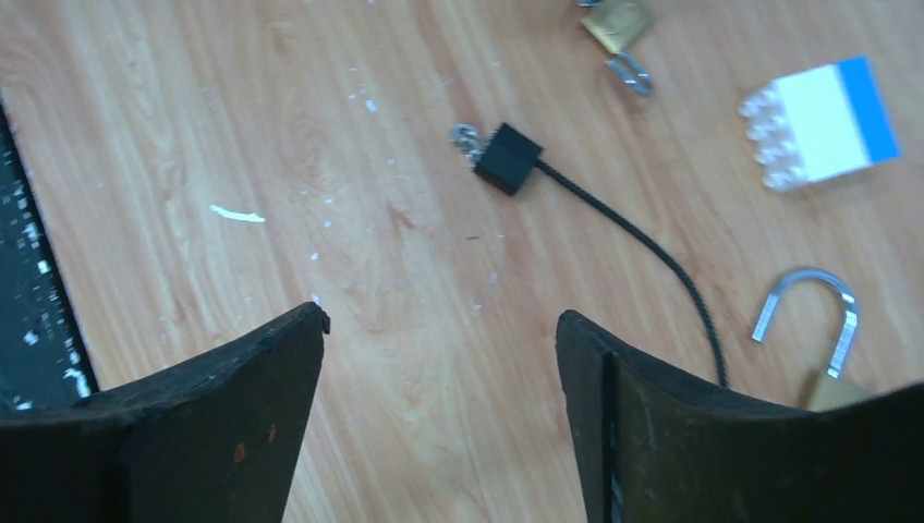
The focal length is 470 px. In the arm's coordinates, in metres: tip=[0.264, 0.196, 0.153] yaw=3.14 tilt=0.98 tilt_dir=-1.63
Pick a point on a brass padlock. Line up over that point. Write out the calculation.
Brass padlock: at (836, 392)
Going straight down, the gripper lands at: (432, 311)
Error right in the image ≈ 0.242 m
Error up in the image ≈ -0.052 m
Image right, in the arm's axes = (cos(yaw), sin(yaw)) = (cos(3.14), sin(3.14)) = (-1.000, 0.002)
Image up, in the arm's axes = (-sin(yaw), cos(yaw)) = (-0.002, -1.000)
Move = error right * image right + error up * image up = 0.242 * (-1.000, 0.002) + (-0.052) * (-0.002, -1.000) = (-0.242, 0.052) m
Goal = tip + move = (0.264, 0.196) + (-0.242, 0.052) = (0.022, 0.248) m
Distance to move = sqrt((-0.242)^2 + 0.052^2) = 0.248 m
Lined up already (within 0.02 m)? 0.248 >= 0.02, so no
